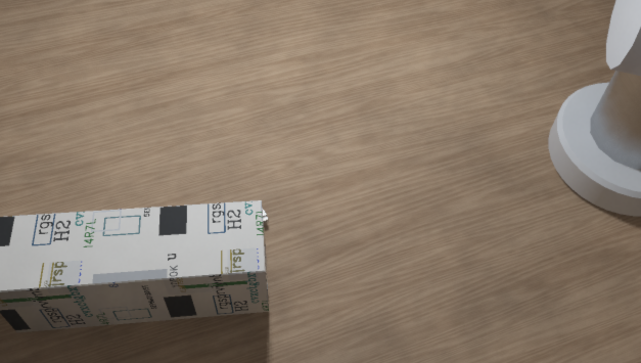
Estimate how far from the lens the box near (128, 266) is. Answer in cm. Number only.
Answer:
48.1
Estimate how far from the lens the point at (250, 213) is. Answer in cm. Number only.
Answer:
50.9
Estimate how far from the lens the point at (119, 66) is. Answer in cm. Number only.
Answer:
69.0
Estimate how far from the lens the point at (597, 126) is. Answer in cm. Number only.
Answer:
59.5
Estimate how far from the lens the point at (606, 171) is. Answer in cm. Number only.
Answer:
58.3
